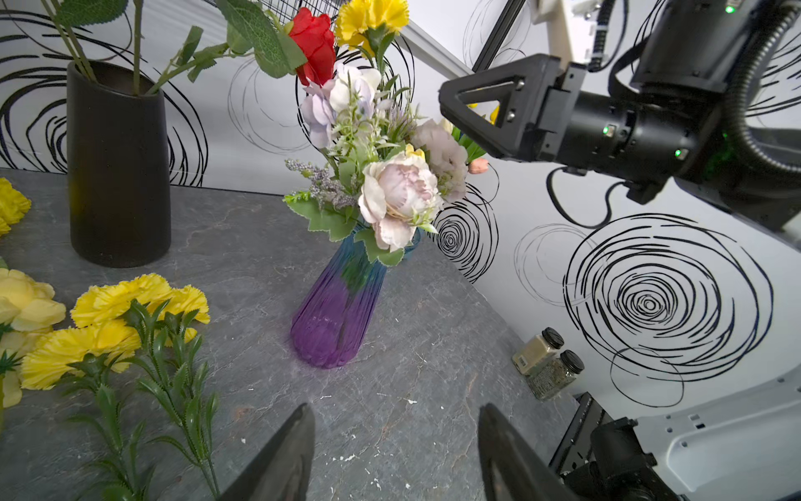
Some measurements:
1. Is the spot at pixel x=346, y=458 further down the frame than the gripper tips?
yes
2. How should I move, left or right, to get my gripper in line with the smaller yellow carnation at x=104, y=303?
left
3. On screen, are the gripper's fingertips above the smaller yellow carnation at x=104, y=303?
no
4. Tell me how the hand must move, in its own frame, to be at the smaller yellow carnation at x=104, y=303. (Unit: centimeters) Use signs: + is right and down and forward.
[-26.3, 6.2, 14.2]
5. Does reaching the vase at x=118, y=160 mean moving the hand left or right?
left
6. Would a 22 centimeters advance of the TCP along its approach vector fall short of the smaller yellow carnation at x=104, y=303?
no
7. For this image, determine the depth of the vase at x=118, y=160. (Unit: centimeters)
29.8
